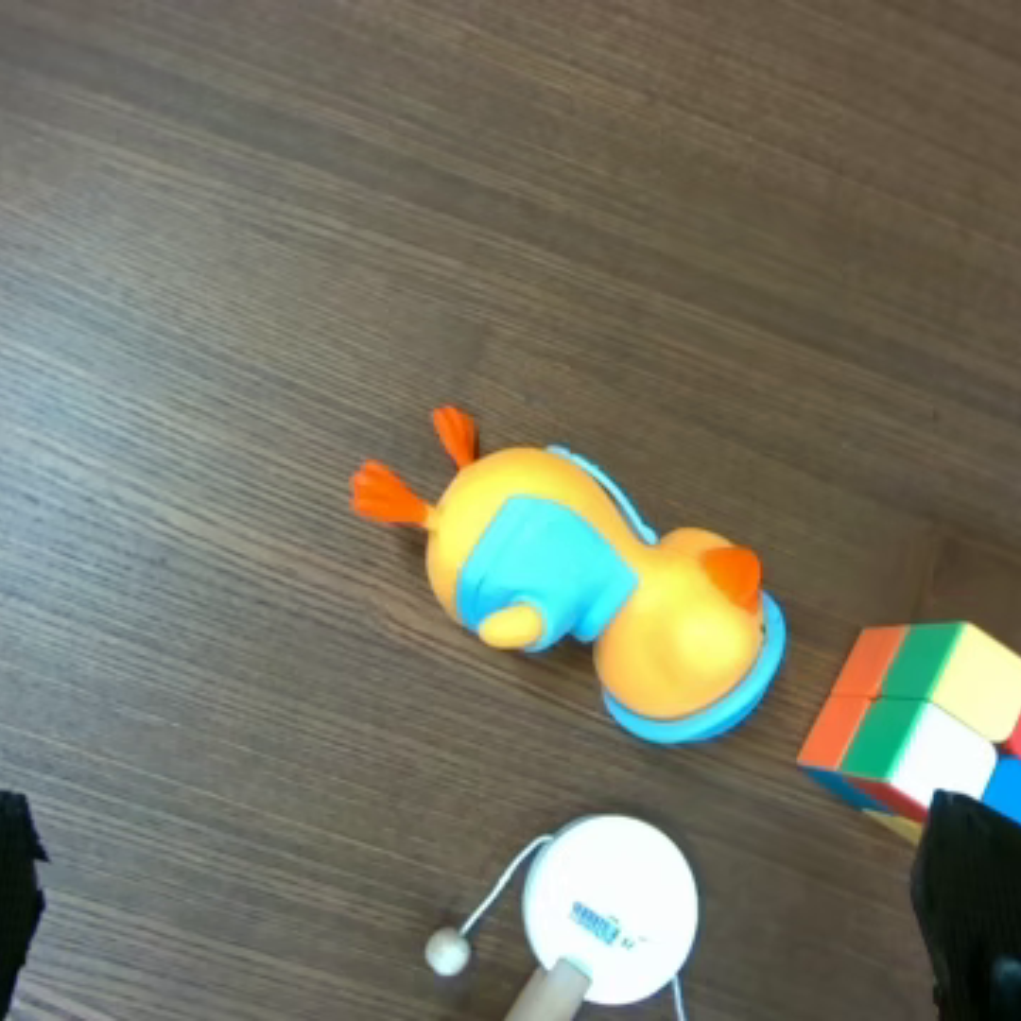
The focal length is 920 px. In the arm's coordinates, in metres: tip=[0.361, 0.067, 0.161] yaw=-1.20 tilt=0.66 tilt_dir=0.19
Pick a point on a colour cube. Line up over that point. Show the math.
Colour cube: at (948, 718)
Spot straight below the gripper: (390, 744)
Gap right in the picture ≈ 0.142 m
Gap up in the picture ≈ 0.008 m
Picture right, in the arm's axes = (cos(yaw), sin(yaw)) = (cos(-1.20), sin(-1.20)) = (0.362, -0.932)
Picture up, in the arm's axes = (-sin(yaw), cos(yaw)) = (0.932, 0.362)
Move = gap right · picture right + gap up · picture up = 0.142 · (0.362, -0.932) + 0.008 · (0.932, 0.362) = (0.059, -0.129) m
Goal = tip + move = (0.361, 0.067) + (0.059, -0.129) = (0.420, -0.062) m
Distance to move = √(0.059² + (-0.129)²) = 0.142 m
Lined up already (within 0.02 m)? 0.142 ≥ 0.02, so no
